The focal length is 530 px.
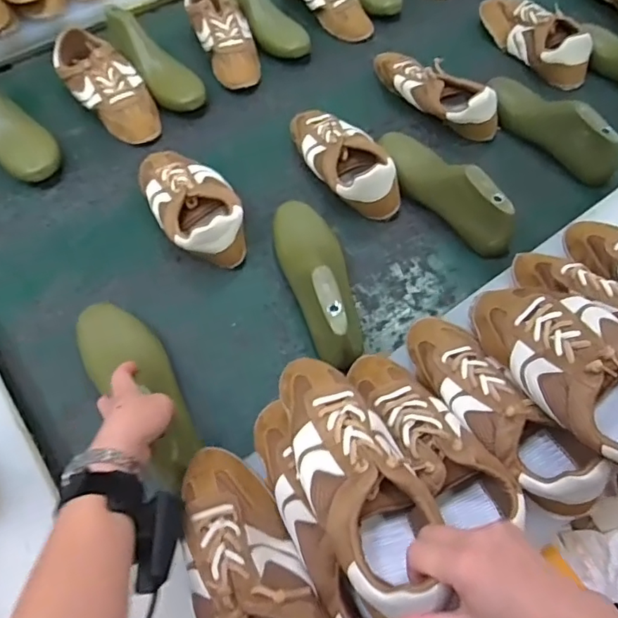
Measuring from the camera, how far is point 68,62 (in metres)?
0.885

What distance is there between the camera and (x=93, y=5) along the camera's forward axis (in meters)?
0.990

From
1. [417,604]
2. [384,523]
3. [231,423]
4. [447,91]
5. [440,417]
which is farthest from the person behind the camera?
[447,91]

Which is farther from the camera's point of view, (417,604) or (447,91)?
(447,91)

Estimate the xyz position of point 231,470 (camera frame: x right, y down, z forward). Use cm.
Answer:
(-7.2, 15.5, 50.3)

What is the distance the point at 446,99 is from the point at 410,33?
0.283 m

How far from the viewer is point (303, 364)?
48.6 cm

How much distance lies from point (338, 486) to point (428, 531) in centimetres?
7.2

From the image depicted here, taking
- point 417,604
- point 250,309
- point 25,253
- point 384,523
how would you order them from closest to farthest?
1. point 417,604
2. point 384,523
3. point 250,309
4. point 25,253

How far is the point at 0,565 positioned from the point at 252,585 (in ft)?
0.827

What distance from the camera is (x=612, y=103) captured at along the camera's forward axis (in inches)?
34.51

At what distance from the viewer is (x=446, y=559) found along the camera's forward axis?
325 millimetres

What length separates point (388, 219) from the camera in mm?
722

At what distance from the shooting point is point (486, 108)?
0.772 metres

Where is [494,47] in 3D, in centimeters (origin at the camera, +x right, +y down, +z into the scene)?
(34.8, -48.5, 97.0)

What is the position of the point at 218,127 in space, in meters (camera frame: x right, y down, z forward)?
(-0.143, -0.294, 0.880)

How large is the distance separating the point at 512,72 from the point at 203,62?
549 millimetres

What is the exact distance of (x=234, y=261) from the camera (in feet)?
2.301

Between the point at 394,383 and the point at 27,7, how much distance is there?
0.928m

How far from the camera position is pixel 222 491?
48.2cm

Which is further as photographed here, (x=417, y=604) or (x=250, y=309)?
(x=250, y=309)

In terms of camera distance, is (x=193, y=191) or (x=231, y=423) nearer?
(x=231, y=423)

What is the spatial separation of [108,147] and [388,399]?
0.627 m
